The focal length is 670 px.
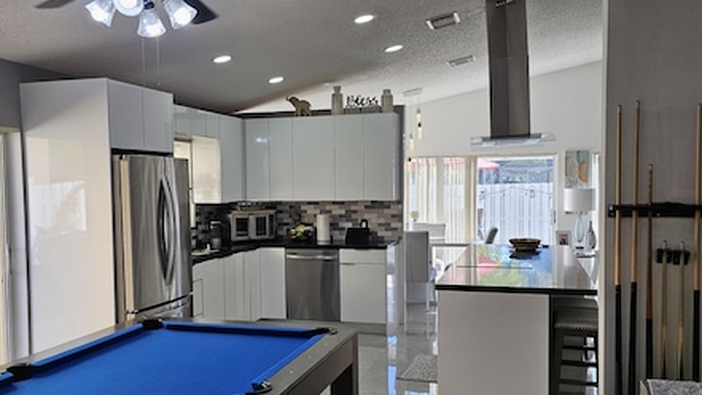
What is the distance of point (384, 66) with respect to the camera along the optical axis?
7.08 m

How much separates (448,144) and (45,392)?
357 inches

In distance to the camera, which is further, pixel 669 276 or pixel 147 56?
pixel 147 56

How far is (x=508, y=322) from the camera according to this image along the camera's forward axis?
13.1 feet

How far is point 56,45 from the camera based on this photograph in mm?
4355

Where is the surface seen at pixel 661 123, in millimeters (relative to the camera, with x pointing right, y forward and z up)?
(1206, 2710, 286)

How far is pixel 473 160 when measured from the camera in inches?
427

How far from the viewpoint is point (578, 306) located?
419cm

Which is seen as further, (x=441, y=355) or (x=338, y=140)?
(x=338, y=140)

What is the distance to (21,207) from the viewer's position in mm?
4599

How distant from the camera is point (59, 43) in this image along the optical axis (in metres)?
4.34

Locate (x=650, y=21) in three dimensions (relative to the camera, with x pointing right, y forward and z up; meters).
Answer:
(1.15, 2.71, 0.68)

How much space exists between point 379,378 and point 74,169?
109 inches

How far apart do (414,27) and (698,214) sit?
3.44 meters

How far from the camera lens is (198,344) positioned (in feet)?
9.95

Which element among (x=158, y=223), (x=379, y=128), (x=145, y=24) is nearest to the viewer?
(x=145, y=24)

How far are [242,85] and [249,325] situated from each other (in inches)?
149

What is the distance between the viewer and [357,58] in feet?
21.0

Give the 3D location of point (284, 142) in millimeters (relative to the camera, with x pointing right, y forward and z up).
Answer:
(-743, 7364, 603)

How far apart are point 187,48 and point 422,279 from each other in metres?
4.21

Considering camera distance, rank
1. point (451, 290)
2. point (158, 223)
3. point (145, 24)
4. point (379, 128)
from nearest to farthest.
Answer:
1. point (145, 24)
2. point (451, 290)
3. point (158, 223)
4. point (379, 128)

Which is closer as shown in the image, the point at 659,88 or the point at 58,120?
the point at 659,88

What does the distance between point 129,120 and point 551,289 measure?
3.01 meters
